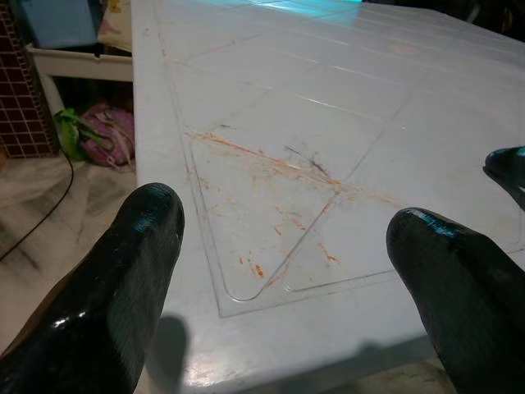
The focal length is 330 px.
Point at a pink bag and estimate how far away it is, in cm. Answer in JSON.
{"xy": [110, 148], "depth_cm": 114.1}
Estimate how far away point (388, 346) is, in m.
0.145
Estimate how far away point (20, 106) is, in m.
1.049
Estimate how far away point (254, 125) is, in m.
0.265
